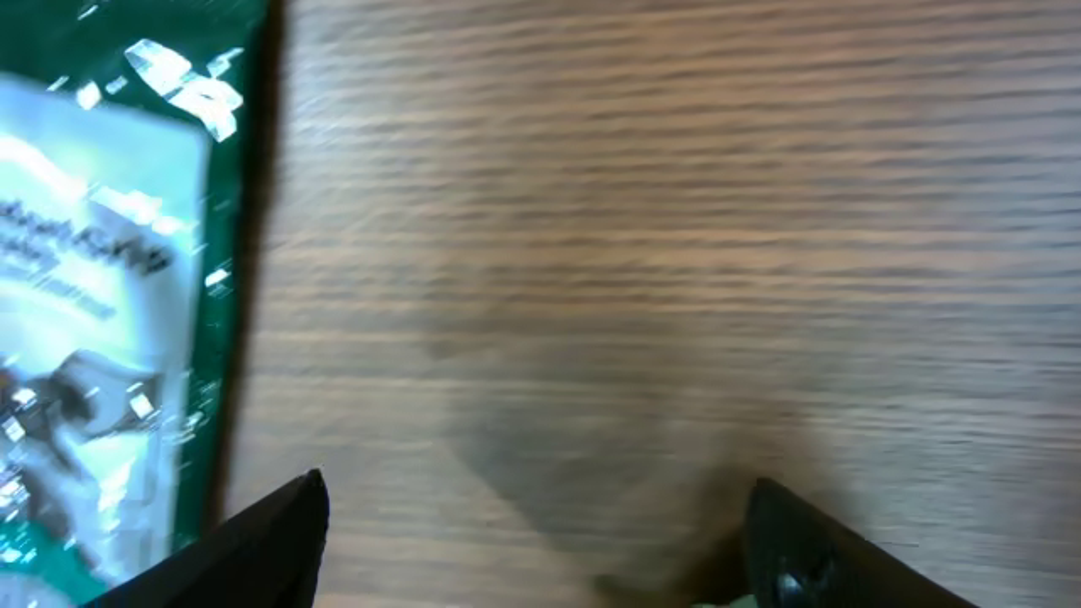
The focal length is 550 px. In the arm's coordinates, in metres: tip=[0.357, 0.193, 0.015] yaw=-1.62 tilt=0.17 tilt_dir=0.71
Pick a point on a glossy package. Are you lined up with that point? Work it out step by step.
Glossy package: pixel (125, 100)
Spot straight below the gripper: (549, 427)
Gap right in the picture ≈ -0.081 m
Gap up in the picture ≈ 0.067 m
Picture right, in the arm's axes = (cos(yaw), sin(yaw)) = (cos(-1.62), sin(-1.62)) = (-0.049, -0.999)
Picture up, in the arm's axes = (-sin(yaw), cos(yaw)) = (0.999, -0.049)
Move = gap right * picture right + gap up * picture up = -0.081 * (-0.049, -0.999) + 0.067 * (0.999, -0.049) = (0.071, 0.078) m
Goal = tip + move = (0.357, 0.193) + (0.071, 0.078) = (0.428, 0.271) m
Length of the move = sqrt(0.071^2 + 0.078^2) = 0.105 m
Lined up (within 0.02 m)? 0.105 >= 0.02, so no
